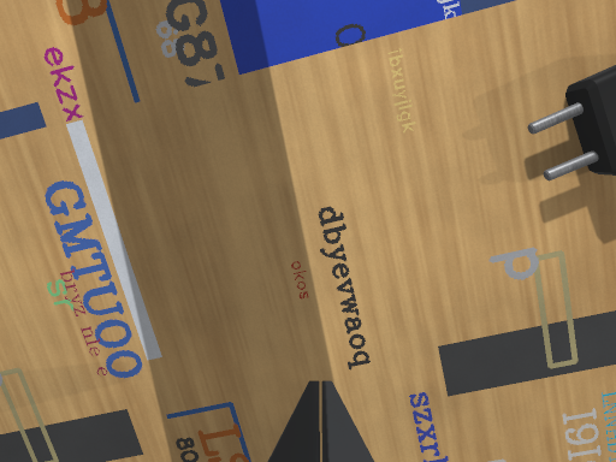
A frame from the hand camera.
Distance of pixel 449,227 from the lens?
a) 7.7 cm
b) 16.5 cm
b
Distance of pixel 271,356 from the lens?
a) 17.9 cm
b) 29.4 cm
a
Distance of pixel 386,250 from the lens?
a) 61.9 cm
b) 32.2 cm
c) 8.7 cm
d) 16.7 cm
d
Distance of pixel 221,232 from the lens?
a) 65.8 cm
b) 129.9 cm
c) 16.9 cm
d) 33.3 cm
c
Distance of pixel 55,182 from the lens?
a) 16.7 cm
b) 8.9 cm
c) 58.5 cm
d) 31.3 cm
a
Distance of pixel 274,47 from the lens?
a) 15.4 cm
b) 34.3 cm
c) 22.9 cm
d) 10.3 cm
a
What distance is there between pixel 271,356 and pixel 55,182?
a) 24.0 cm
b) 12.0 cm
b
